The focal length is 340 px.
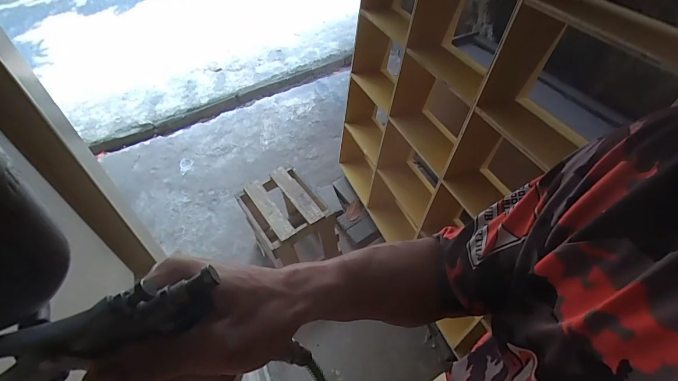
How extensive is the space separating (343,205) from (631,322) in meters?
1.766

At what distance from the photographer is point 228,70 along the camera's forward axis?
2613 mm

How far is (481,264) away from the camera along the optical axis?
32.9cm

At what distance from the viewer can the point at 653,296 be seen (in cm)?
18.7

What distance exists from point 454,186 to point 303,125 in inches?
49.33

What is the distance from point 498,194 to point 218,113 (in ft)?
6.528

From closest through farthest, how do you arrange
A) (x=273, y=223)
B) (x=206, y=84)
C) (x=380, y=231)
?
(x=273, y=223), (x=380, y=231), (x=206, y=84)

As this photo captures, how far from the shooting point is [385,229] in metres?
1.860

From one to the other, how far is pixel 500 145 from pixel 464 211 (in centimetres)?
30.6

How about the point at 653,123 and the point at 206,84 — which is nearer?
the point at 653,123

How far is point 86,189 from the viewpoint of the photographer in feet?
1.705

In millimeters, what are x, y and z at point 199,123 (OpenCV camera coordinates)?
(-997, -477, 2425)

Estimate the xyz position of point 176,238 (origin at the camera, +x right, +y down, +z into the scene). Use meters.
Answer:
(-0.912, 0.270, 1.909)

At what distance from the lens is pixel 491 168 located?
118.8 centimetres

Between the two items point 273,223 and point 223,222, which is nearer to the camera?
point 273,223

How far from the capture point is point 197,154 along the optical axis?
7.173 ft

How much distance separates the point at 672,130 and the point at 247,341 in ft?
0.944

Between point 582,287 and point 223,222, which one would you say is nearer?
point 582,287

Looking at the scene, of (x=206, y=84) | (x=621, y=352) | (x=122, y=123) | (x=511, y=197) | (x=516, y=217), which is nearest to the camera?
(x=621, y=352)

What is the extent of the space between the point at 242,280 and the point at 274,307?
0.094ft

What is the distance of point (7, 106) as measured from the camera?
39.8 cm

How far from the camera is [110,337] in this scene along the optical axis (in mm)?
179

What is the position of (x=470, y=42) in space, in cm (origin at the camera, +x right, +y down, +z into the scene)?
(64.3, -72.3, 166.1)
